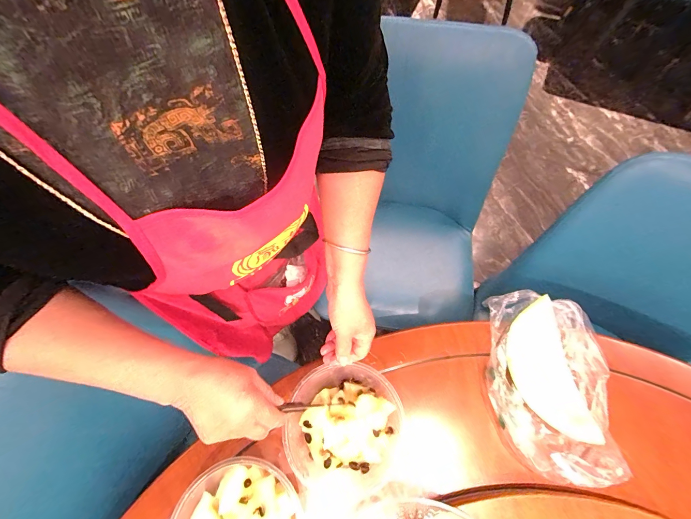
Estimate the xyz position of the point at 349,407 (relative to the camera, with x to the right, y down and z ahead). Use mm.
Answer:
(6, 211, 446)

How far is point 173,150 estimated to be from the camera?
0.19 metres

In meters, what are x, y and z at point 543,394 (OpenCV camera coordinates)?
(0.299, 0.203, 0.470)

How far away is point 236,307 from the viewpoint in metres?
0.56

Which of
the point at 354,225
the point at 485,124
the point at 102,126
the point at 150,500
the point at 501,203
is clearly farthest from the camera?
the point at 501,203

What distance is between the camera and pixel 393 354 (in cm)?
54.5

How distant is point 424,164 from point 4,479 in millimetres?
972

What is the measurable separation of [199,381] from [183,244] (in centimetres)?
18.4

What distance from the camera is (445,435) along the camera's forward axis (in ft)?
1.61

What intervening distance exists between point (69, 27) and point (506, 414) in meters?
0.61

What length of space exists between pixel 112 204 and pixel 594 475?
0.58 metres

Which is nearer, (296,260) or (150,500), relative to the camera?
(150,500)

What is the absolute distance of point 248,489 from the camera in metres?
0.42

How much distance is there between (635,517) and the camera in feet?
1.36

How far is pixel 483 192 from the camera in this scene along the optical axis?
2.789 feet

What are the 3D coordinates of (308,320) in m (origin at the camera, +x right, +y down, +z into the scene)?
(-0.155, 0.254, 1.290)

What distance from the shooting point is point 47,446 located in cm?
49.5

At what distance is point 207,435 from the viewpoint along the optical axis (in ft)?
1.16

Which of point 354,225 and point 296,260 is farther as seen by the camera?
point 296,260

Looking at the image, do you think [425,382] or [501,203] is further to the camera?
[501,203]

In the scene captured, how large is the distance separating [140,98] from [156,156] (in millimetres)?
32

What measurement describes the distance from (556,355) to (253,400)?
1.476ft

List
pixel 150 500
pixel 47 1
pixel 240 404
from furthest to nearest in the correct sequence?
pixel 150 500 → pixel 240 404 → pixel 47 1
